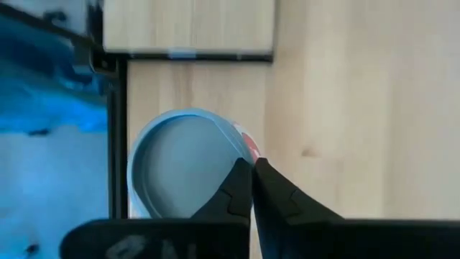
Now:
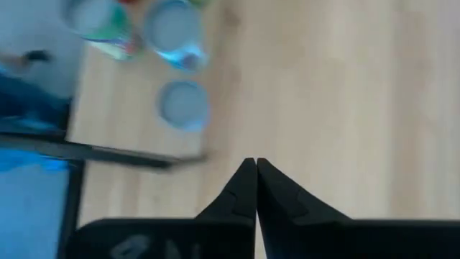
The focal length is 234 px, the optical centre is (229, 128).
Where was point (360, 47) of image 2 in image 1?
out of view
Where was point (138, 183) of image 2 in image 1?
[189, 100]
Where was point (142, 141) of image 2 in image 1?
[193, 36]
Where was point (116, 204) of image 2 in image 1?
hidden
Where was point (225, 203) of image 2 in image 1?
on the gripper
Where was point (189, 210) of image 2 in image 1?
[256, 125]
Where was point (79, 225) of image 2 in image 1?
[129, 156]
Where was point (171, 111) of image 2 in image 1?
out of view
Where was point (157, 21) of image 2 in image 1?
out of view
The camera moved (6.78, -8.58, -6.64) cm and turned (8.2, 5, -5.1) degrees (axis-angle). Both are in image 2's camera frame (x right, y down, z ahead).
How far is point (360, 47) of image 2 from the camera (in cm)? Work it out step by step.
In image 1: out of view, so can't triangulate
Estimated depth ≈ 35.9 cm
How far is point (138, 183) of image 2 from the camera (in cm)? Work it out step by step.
In image 1: (189, 100)
Lens distortion: small
Corrected for the turn = (189, 100) rotated by (-8.2, -5, 5.1) degrees = (169, 129)
Disparity in y = 129 - 183 = -54 px
Pixels from centre = 129 - 128 = 1 px
Depth = (focal length × move down - pixels from centre × move ahead) / disparity = (234 × (-8.58) - 1 × (-6.64)) / (-54) = (-2007.72 - (-6.64)) / (-54) = -2001.08 / (-54) = 37.1 cm
